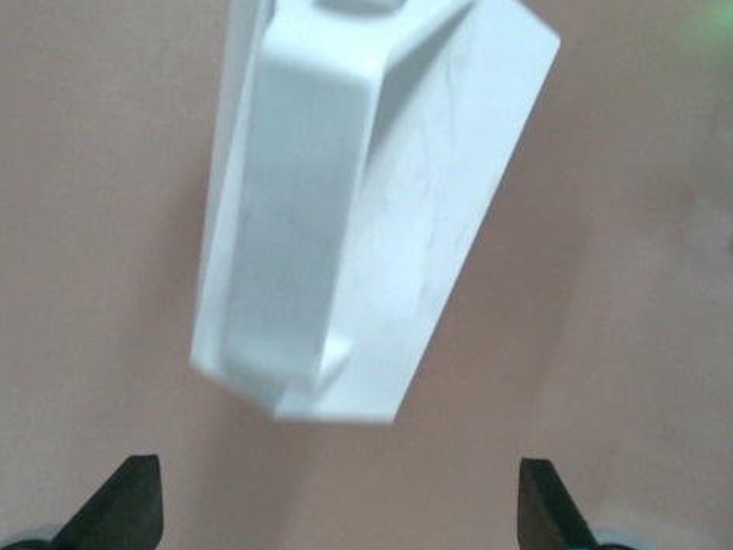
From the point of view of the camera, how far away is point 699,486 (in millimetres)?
657

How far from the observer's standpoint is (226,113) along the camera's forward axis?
11.8 cm

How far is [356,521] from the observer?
54.4 centimetres

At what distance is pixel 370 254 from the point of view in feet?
0.422

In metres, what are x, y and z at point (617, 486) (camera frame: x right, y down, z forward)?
(0.261, 0.220, 0.626)

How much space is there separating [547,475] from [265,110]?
10.1 cm

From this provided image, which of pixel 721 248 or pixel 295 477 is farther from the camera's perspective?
pixel 721 248

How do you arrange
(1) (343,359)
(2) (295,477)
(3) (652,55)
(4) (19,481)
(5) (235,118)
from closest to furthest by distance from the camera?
(5) (235,118) < (1) (343,359) < (4) (19,481) < (2) (295,477) < (3) (652,55)

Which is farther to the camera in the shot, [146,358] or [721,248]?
[721,248]

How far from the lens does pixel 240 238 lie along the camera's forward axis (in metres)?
0.124

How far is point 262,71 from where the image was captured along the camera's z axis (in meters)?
0.103

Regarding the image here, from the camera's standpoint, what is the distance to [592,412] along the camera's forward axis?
2.029 feet

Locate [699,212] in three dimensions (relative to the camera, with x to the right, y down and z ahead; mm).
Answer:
(371, -70, 664)

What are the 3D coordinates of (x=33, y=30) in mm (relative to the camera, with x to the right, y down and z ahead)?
(-262, -192, 475)

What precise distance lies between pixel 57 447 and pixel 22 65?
299 mm

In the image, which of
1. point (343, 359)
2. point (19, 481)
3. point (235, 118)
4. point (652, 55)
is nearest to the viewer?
point (235, 118)

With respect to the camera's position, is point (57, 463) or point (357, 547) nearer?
point (57, 463)

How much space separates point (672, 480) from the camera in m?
0.646

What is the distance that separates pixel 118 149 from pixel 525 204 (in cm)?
37.6

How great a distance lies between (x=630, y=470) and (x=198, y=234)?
19.52 inches

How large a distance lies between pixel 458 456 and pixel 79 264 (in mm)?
373

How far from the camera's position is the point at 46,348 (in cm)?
47.4

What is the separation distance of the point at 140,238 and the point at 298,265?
40.9 cm
